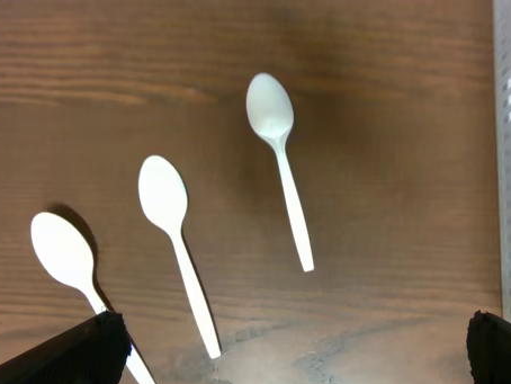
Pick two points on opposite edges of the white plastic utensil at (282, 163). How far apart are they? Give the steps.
Physical size ≈ 17.0 cm
Edges: (260, 73), (310, 271)
Size in pixels = √((310 − 260)² + (271 − 73)²) = 204 px
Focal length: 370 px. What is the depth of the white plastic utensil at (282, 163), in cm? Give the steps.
Depth = focal length × physical size / size in pixels = 370 × 17.0 / 204 = 30.8 cm
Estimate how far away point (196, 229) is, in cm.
29.6
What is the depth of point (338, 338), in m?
0.285
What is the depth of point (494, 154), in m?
0.301
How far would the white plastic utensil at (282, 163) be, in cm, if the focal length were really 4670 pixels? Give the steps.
Depth = focal length × physical size / size in pixels = 4670 × 17.0 / 204 = 389.2 cm
